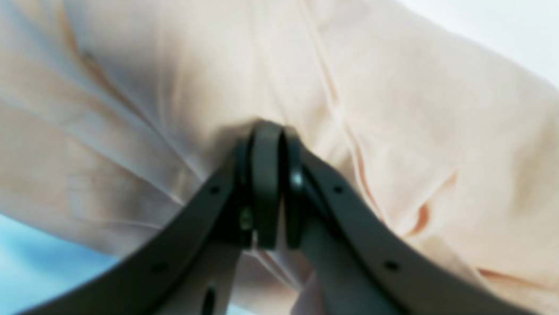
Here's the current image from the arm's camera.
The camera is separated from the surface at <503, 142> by 5 in.
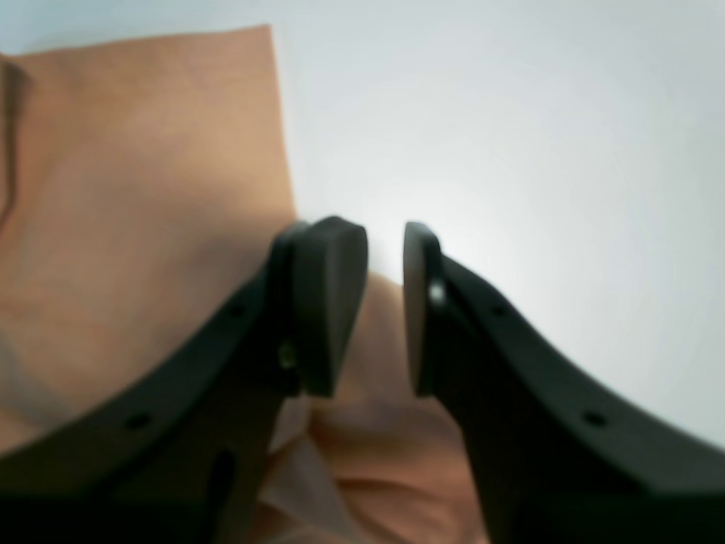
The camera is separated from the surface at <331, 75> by 6 in.
